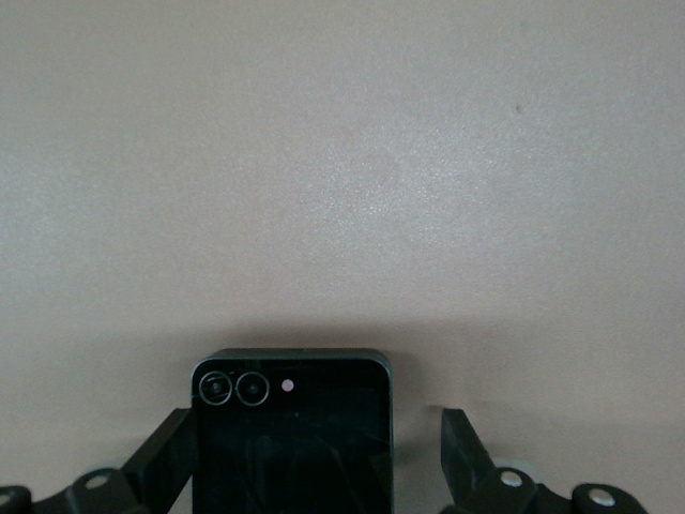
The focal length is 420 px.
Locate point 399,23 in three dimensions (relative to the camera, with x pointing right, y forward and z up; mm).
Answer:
(20, 156, 91)

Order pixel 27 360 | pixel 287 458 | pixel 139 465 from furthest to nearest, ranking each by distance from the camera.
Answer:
pixel 27 360 > pixel 287 458 > pixel 139 465

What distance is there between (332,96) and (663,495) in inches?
7.50

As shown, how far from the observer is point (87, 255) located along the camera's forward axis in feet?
0.533

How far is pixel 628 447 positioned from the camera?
0.151m

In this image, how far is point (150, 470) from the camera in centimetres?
11.6

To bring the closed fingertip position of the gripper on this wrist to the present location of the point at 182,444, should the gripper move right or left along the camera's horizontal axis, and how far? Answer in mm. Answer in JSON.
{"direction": "left", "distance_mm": 44}

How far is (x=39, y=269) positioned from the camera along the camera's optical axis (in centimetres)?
16.4

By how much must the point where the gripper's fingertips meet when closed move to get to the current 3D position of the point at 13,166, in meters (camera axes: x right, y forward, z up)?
(-0.123, 0.000, 0.100)

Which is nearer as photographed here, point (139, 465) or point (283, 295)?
point (139, 465)

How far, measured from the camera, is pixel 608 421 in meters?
0.151

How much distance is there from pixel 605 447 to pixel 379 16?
18.1cm

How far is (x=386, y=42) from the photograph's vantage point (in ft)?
0.514

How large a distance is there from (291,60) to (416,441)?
0.153 m

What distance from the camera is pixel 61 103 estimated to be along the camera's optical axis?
6.43 inches

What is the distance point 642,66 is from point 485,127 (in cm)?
6.1

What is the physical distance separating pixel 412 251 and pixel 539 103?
0.238ft

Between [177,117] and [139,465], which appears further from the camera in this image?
[177,117]

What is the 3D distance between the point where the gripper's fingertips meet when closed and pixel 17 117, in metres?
0.170

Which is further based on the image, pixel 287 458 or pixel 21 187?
pixel 21 187

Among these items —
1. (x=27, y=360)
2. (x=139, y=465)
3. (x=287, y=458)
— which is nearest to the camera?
(x=139, y=465)

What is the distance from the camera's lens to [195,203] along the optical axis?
6.31 inches

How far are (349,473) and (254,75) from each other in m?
0.150

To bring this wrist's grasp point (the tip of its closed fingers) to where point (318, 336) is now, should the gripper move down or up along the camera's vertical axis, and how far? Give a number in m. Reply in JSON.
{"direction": "up", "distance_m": 0.034}

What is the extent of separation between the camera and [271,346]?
15.8 cm

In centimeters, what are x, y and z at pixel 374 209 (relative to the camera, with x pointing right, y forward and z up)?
(1.1, 15.7, 2.0)

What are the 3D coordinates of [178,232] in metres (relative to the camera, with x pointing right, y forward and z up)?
(-0.065, 0.161, 0.011)
